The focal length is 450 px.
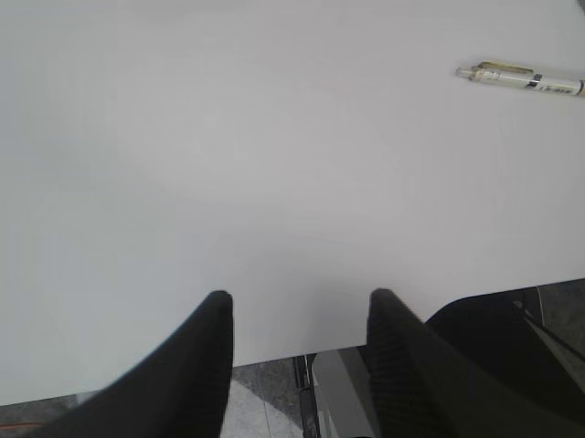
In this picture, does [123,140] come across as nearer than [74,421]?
No

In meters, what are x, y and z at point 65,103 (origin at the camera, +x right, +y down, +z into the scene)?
(-0.168, -0.075, 0.335)

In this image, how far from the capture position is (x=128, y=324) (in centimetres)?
34.2

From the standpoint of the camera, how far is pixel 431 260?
354 millimetres

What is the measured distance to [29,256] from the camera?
33.8 centimetres

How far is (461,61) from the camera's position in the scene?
0.349 m

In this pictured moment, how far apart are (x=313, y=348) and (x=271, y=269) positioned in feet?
0.227

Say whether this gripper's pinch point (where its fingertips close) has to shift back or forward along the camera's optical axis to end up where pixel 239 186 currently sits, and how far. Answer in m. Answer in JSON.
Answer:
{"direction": "forward", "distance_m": 0.223}

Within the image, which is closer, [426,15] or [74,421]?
[74,421]

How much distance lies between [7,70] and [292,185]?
226 millimetres

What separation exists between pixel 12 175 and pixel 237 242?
172 mm

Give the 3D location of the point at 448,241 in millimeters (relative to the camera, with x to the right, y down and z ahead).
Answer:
(122, 29, 354)

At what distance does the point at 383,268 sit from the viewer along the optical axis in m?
0.352

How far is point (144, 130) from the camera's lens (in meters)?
0.338

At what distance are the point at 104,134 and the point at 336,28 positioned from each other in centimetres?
19.2

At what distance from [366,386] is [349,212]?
534 mm

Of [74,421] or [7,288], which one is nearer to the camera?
[74,421]

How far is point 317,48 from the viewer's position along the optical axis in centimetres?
34.3

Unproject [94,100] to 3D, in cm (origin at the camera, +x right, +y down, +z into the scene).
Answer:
(-14.7, -7.7, 33.6)

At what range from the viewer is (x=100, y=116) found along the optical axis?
1.104 ft

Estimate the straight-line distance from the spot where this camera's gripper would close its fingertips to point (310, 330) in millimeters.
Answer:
239

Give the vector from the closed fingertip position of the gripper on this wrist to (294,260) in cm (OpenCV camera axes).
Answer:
(-0.1, 1.2, 22.7)

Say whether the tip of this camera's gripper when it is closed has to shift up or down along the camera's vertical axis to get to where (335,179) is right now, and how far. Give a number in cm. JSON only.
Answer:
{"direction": "up", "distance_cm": 5.1}

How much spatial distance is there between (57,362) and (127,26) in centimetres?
25.7

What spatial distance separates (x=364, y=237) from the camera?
350 mm
